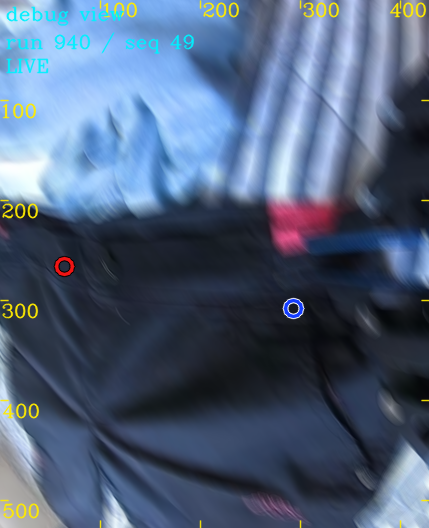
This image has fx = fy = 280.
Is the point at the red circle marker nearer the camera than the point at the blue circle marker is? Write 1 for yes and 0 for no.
0
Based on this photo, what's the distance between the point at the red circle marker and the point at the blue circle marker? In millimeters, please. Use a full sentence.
The estimated distance from the point at the blue circle marker to the point at the red circle marker is 194 millimeters.
